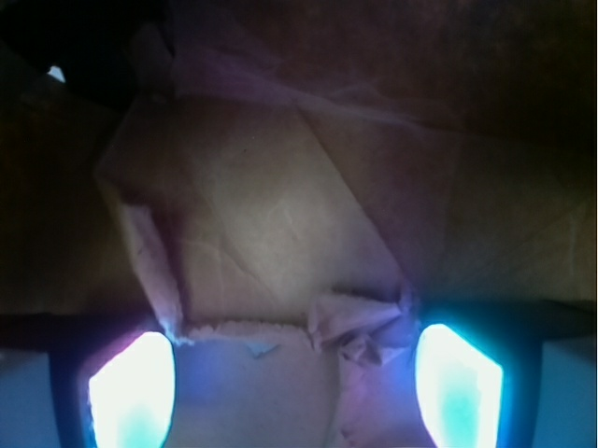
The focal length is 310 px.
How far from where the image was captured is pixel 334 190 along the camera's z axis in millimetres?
78
